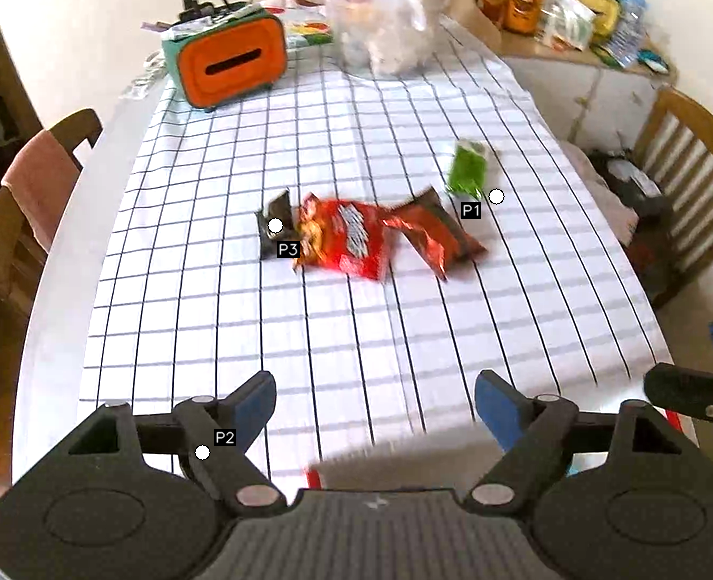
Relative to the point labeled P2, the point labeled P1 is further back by 42 cm.
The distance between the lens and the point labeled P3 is 42 cm.
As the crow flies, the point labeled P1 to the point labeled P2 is 49 cm.
